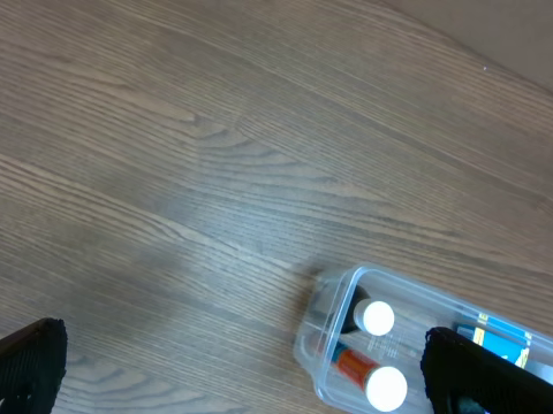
Please tell me the depth of the point at x=89, y=239 as seen from the camera. A rough figure will do. Spell it out.
Answer: Three hundred seventy-three millimetres.
Which is nearer to the camera, would you say: the point at x=466, y=167 or the point at x=154, y=84?
Answer: The point at x=154, y=84.
Along the viewing direction, how far away is the point at x=128, y=361? A rough figure will do. Spell it out.
Answer: Three hundred seventy-three millimetres.
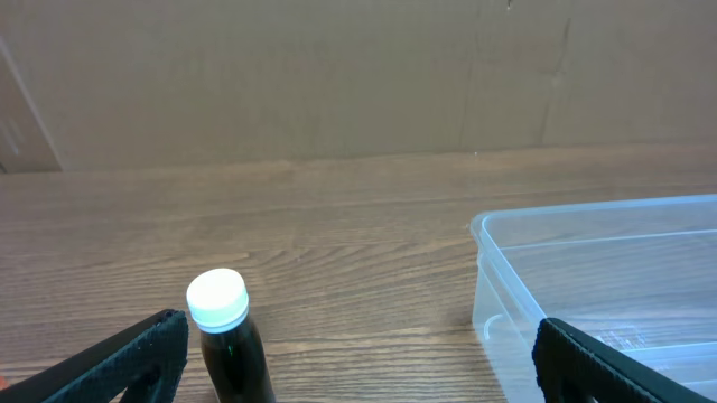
Please tell me the depth of the point at x=430, y=230 as seen from the camera. A rough figure will do. Spell it out.
Answer: Four hundred twenty-eight millimetres.
Which is nearer to the camera, would you say: the point at x=337, y=54 or the point at x=582, y=296?
Answer: The point at x=582, y=296.
Along the viewing direction, how far away is the point at x=483, y=99? A rough figure will do. Spell it out.
Answer: Five hundred ninety-four millimetres.
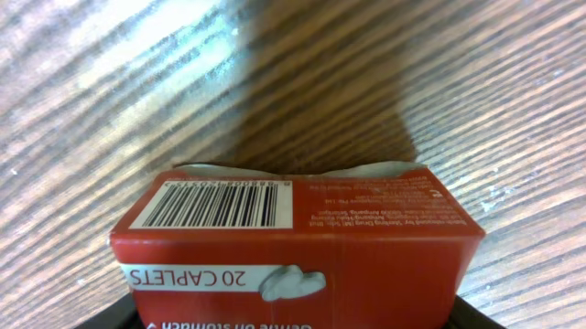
Please tell me the depth of the point at x=403, y=88 as seen from the camera. A rough figure will do. Spell it out.
Answer: Seventy-two millimetres.
Along the viewing direction, how far away is the point at x=298, y=102? A rough figure will do. Spell it out.
Answer: Seventy-four millimetres.
